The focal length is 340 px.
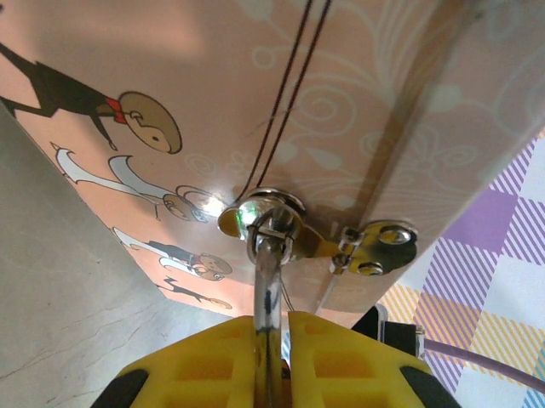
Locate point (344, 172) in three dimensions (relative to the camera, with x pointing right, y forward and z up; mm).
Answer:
(15, 65, 6)

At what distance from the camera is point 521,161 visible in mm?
483

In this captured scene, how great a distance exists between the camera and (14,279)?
9.4 centimetres

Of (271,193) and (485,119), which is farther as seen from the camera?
(271,193)

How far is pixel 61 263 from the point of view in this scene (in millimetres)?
111

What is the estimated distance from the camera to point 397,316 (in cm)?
50.9

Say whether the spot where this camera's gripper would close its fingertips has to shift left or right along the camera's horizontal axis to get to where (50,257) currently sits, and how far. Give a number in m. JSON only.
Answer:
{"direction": "left", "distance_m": 0.070}

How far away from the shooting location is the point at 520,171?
0.482m

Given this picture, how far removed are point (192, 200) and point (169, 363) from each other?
3.9cm

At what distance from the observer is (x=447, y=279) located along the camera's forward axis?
1.633ft

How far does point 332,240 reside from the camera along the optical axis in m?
0.086

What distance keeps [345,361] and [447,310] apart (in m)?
0.513

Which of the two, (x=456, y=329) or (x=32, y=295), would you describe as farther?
(x=456, y=329)

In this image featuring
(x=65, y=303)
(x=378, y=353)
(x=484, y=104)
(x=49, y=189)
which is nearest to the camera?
(x=484, y=104)

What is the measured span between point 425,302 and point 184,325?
0.393m

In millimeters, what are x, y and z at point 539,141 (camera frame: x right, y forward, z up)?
(392, 477, 92)

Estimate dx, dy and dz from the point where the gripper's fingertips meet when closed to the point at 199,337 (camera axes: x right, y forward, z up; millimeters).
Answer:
(-16, -18, 5)

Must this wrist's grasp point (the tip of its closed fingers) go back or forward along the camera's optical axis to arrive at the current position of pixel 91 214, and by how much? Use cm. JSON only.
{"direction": "forward", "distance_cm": 2.5}

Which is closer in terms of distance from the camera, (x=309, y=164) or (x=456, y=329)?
(x=309, y=164)

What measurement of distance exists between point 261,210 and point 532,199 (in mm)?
558

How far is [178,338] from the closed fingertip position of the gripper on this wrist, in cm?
18.8

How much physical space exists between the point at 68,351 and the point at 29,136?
0.291 ft

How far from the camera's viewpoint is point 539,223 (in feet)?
1.566

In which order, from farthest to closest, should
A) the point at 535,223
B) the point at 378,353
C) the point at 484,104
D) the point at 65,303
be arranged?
the point at 535,223, the point at 65,303, the point at 378,353, the point at 484,104

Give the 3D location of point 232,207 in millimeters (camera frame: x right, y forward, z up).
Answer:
(-9, 81, -1)

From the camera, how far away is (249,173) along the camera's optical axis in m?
0.071

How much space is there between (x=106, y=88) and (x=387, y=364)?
0.243 ft
